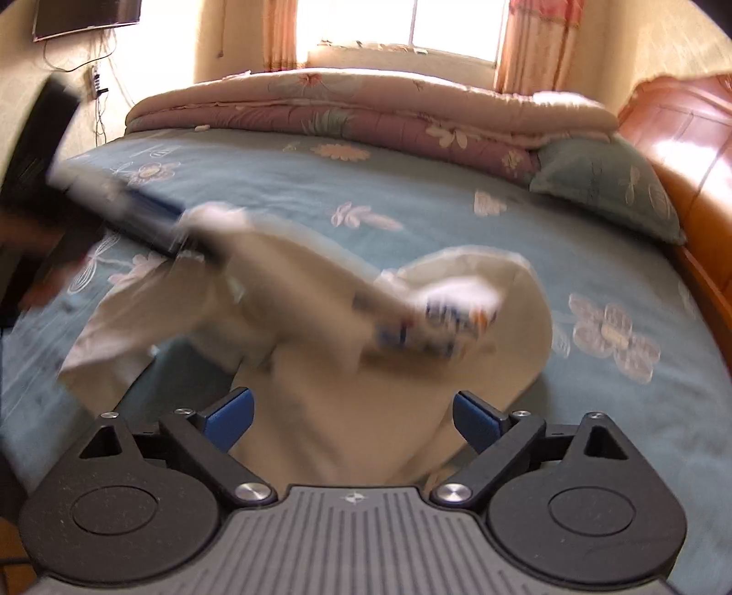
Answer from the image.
### Please tell me whether the spot at (125,72) or the spot at (170,358) is farther from the camera.
the spot at (125,72)

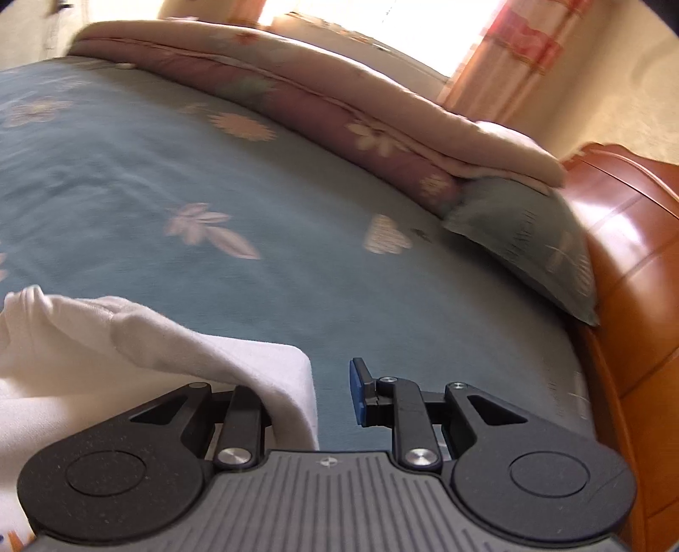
### Please tell me whether the spot at (103,112) or the spot at (144,515) is farther from the camera.
the spot at (103,112)

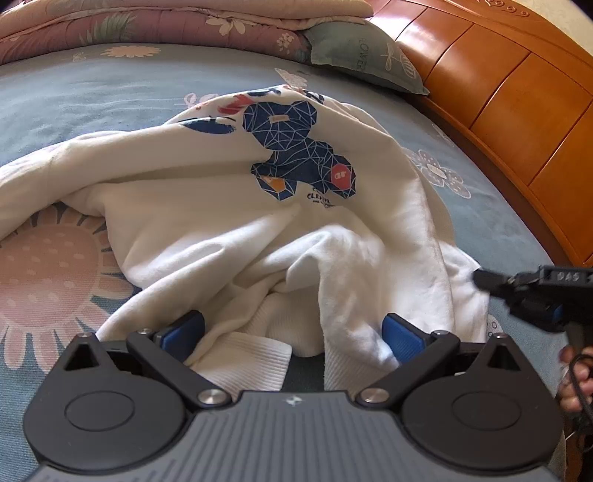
### Please tell me whether the spot at (338,331) or the spot at (472,382) is farther from the camera.
the spot at (338,331)

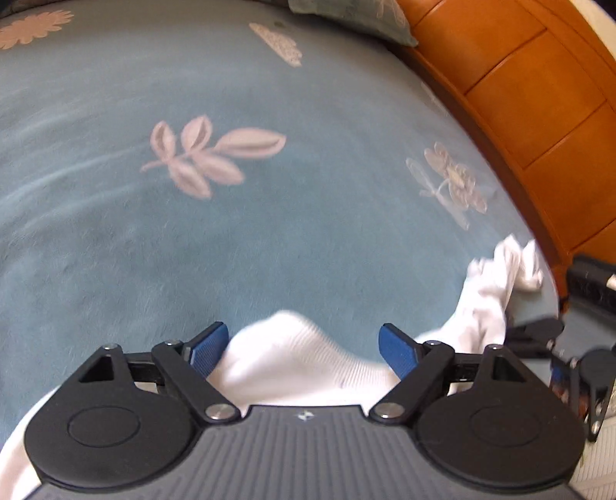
### Please tell me whether the spot at (345,73) or the spot at (224,178) is farther from the camera.
the spot at (345,73)

